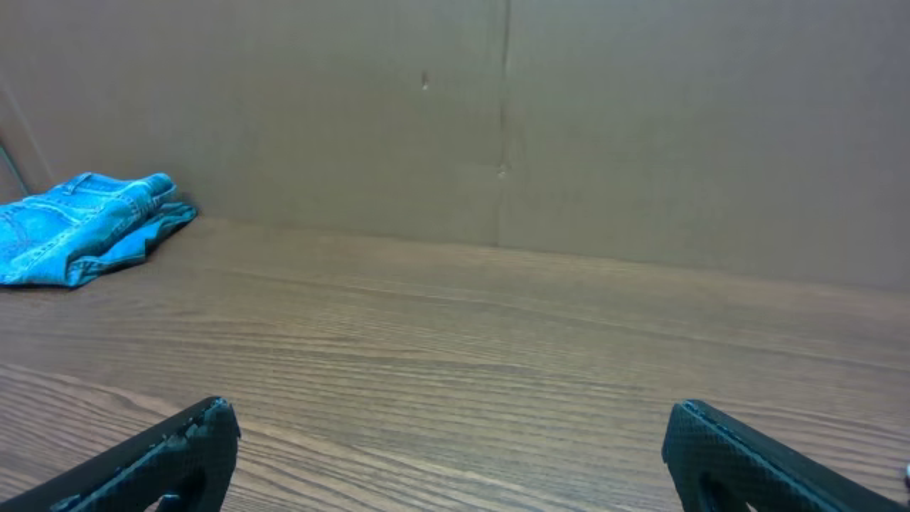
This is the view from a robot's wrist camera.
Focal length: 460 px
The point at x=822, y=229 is 2.6 in above the work surface.
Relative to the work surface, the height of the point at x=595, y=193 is 3.5 in.
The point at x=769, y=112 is 7.6 in above the work surface.
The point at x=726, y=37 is 10.5 in above the work surface.
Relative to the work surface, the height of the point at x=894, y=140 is 6.6 in.
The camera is 10.3 in above the work surface.
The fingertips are 7.5 in off the work surface.
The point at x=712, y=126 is 6.9 in above the work surface.
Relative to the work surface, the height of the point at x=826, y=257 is 1.3 in.
